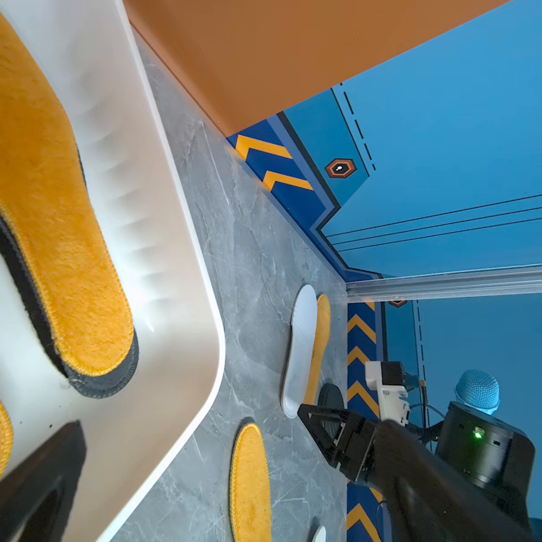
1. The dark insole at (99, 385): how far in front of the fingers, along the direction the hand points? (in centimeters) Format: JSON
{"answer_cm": 9.1}
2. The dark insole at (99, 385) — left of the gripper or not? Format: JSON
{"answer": true}
